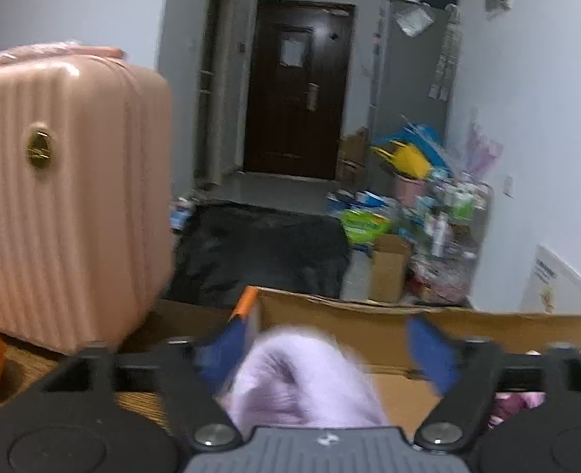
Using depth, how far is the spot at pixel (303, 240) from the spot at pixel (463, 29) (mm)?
2152 mm.
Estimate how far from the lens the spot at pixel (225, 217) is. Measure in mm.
1107 mm.
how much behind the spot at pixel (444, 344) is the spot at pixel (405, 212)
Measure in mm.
2251 mm.
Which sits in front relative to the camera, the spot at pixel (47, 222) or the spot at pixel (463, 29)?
The spot at pixel (47, 222).
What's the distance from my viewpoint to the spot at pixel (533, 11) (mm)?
1182 mm.
